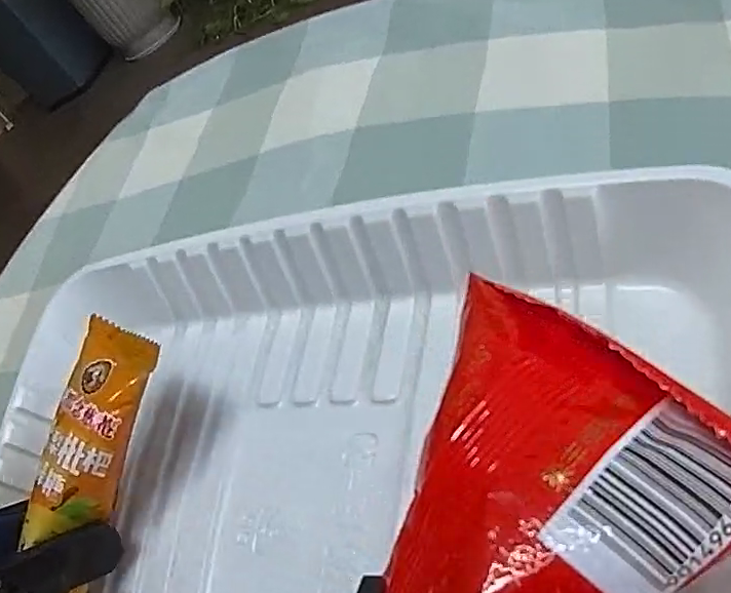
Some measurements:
[INFO] the orange packet at pixel (87, 432) minus the spot at (533, 584) depth: 106 mm
[INFO] deeper of the spot at (628, 187) and the red snack bag at pixel (544, 463): The spot at (628, 187)
[INFO] the spot at (559, 389) range from camera: 93 mm
[INFO] the spot at (40, 161) behind the spot at (517, 143) (depth): 1762 mm
[INFO] depth at the spot at (407, 76): 280 mm
[INFO] 3D distance between the spot at (40, 161) and the red snack bag at pixel (544, 463): 2304 mm
[INFO] the spot at (371, 535) camera range: 162 mm
